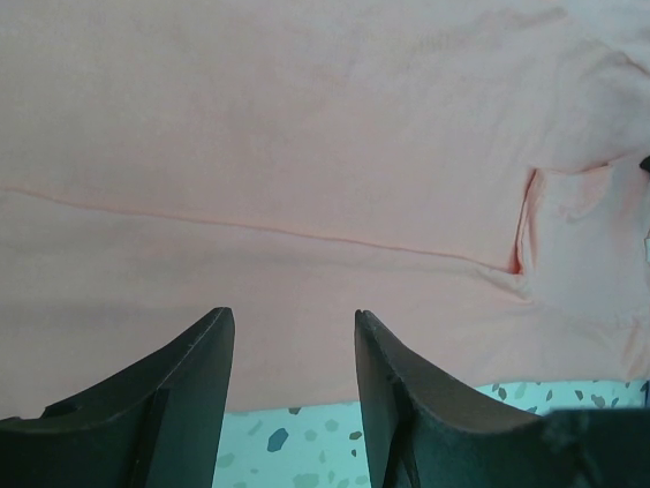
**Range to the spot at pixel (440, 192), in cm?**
33.2 cm, roughly.

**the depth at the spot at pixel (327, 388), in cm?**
I'd estimate 29.4 cm.

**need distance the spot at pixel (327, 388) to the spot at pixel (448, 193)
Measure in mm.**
I'd say 165 mm.

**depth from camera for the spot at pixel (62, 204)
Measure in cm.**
21.0 cm from the camera.

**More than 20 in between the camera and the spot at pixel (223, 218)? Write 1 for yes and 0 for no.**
0

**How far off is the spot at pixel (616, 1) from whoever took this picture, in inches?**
It's 17.0 in away.

